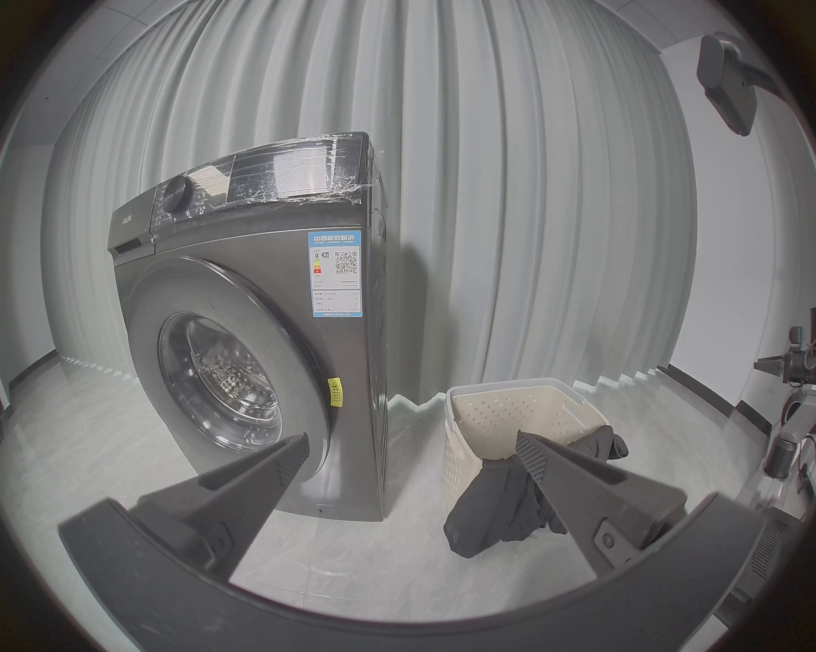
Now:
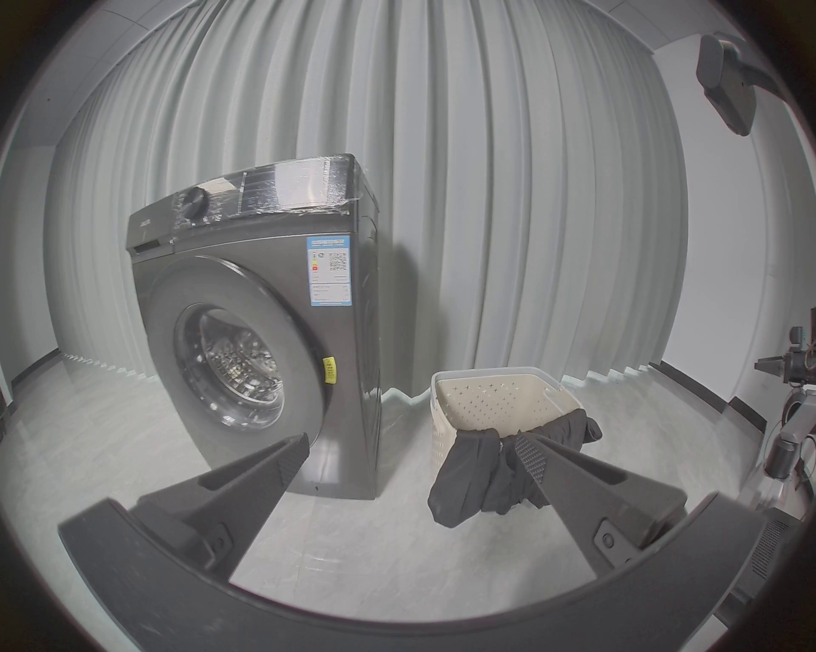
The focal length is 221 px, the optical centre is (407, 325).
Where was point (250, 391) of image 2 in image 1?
[246, 407]
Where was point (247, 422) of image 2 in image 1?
[243, 443]
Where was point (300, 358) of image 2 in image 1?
[300, 380]
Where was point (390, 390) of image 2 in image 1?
[396, 397]
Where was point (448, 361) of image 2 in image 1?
[458, 369]
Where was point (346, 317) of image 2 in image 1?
[355, 328]
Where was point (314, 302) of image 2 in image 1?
[316, 312]
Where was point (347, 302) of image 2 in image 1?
[357, 312]
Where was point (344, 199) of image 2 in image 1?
[356, 184]
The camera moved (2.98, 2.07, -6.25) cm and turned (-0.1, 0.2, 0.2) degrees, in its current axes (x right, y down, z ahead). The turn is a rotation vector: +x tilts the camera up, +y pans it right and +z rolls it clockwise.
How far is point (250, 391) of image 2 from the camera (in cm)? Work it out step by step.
Match in image 1: (246, 407)
Lens distortion: too large to triangulate
Depth by eye ≈ 48.7 cm
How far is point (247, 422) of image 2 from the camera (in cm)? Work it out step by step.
Match in image 1: (243, 443)
Lens distortion: too large to triangulate
Depth by eye ≈ 44.0 cm
